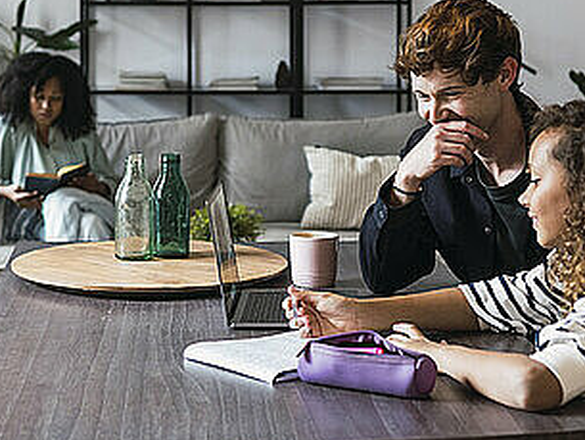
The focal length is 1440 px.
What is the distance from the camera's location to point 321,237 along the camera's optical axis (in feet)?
8.37

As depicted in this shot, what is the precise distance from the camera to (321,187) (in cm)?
585

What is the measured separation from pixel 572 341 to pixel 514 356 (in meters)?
0.08

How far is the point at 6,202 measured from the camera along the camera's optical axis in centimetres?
534

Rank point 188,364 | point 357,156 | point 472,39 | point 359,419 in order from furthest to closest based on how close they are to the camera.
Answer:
point 357,156 → point 472,39 → point 188,364 → point 359,419

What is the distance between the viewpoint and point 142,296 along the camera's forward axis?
247 centimetres

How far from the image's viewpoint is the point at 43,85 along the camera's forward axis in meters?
5.34

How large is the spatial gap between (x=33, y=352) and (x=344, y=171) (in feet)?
12.6

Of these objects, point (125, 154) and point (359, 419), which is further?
point (125, 154)

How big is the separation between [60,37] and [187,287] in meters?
4.16

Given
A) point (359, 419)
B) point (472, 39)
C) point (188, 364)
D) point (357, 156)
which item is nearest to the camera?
point (359, 419)

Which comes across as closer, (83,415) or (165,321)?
(83,415)

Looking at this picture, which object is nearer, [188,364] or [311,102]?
[188,364]

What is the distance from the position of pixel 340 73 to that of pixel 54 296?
4.41m

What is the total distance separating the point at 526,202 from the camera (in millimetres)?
2002

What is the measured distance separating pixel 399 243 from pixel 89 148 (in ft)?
10.0

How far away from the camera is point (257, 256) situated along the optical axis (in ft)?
9.67

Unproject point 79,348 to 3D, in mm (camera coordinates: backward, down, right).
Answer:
(-2072, 182, -302)

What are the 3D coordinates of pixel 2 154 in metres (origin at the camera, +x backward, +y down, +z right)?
(-5.37, -0.24, -1.07)

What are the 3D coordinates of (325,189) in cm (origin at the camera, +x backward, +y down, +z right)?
(-584, -12, 13)

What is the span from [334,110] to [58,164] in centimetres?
180

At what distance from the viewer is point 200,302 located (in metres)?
2.44

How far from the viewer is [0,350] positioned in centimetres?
206
